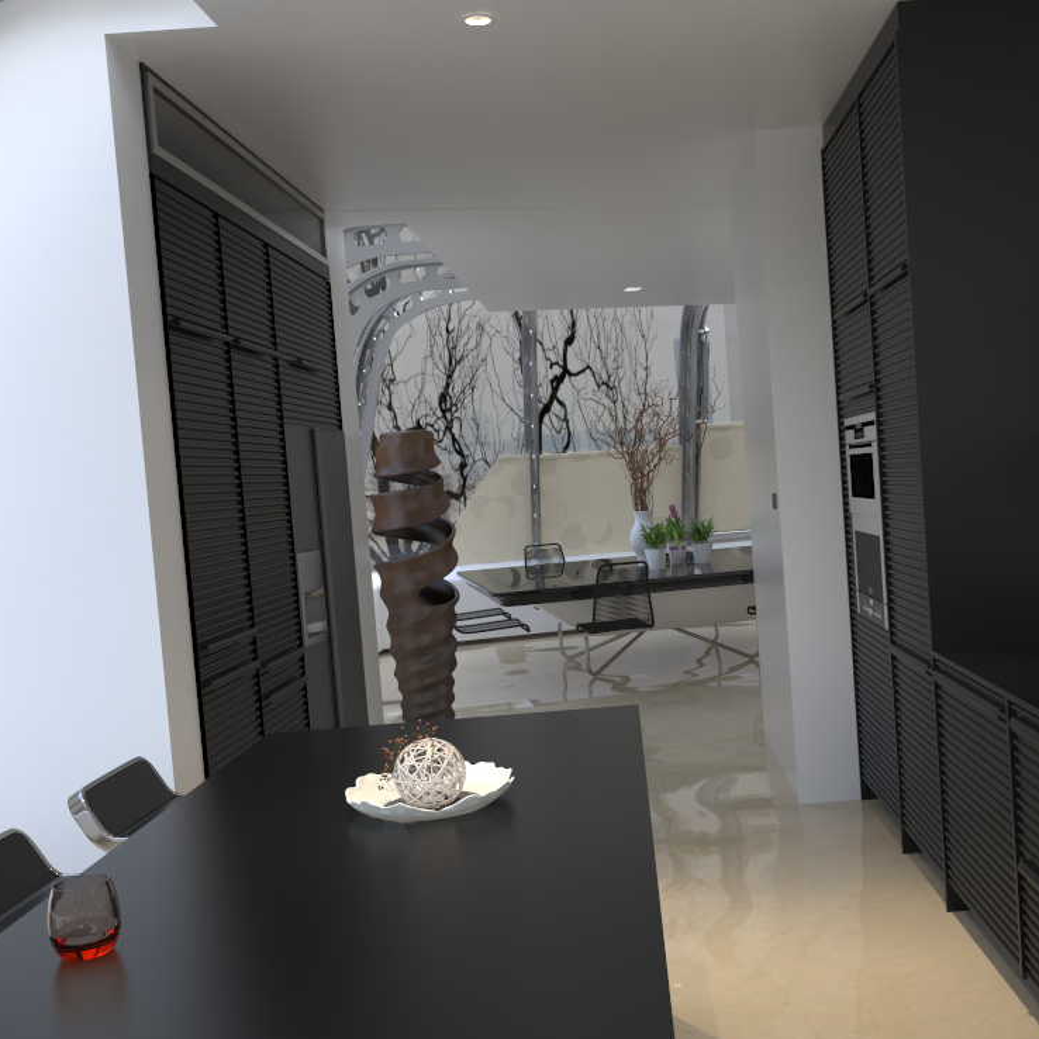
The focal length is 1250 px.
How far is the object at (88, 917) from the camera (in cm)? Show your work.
Endpoints: (84, 874), (84, 960)
True size ≈ 12.4 cm
Apparent size = 960 - 874 = 86 px
Depth = focal length · true size / apparent size = 1250 · 12.4 / 86 = 180.2 cm
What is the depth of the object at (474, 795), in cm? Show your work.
Endpoints: (345, 797), (513, 779)
True size ≈ 33.8 cm
Apparent size = √((513 - 345)² + (797 - 779)²) = 169 px
Depth = focal length · true size / apparent size = 1250 · 33.8 / 169 = 250.0 cm
